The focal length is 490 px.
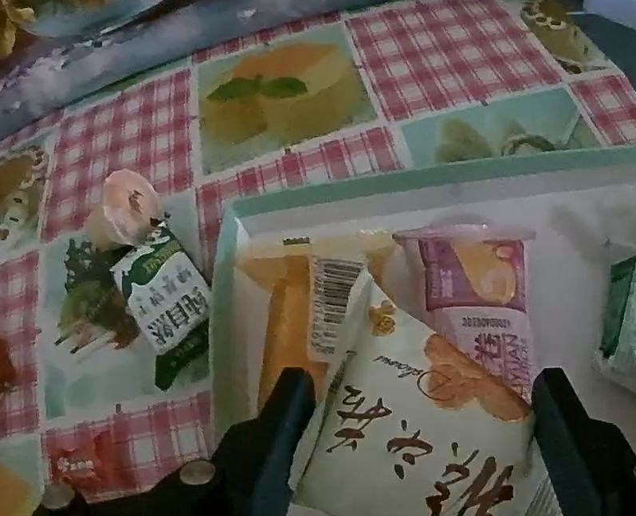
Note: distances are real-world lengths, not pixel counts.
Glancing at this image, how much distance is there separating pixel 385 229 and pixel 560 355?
0.106m

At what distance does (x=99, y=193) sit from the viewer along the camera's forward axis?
1.018 feet

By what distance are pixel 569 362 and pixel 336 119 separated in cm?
19.5

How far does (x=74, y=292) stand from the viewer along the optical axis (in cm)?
27.7

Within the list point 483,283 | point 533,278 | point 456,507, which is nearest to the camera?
point 456,507

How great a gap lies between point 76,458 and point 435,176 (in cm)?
23.2

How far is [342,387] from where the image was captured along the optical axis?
0.113 metres

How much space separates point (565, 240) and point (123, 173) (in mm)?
246

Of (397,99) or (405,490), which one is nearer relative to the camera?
(405,490)

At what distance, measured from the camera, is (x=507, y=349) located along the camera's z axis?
0.571 feet

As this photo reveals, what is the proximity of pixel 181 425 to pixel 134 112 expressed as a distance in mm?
232

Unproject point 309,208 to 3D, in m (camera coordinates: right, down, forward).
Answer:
(-0.004, -0.025, 0.247)

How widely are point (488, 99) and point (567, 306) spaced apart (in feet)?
0.470

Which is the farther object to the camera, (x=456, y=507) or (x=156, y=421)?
(x=156, y=421)

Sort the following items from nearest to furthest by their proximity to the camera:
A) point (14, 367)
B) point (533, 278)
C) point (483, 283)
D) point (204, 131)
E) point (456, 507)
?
point (456, 507), point (483, 283), point (533, 278), point (14, 367), point (204, 131)

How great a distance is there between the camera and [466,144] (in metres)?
0.269

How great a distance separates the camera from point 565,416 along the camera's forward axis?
8.7 centimetres

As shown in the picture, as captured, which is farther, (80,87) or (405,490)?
(80,87)

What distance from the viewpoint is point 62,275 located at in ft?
0.937

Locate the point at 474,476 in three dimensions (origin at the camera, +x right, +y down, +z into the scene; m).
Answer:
(0.034, 0.051, 0.101)

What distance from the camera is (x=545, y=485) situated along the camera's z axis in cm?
10.0

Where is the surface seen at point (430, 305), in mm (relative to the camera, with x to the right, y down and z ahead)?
(44, 19, 189)

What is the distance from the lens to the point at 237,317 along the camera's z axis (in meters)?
0.225
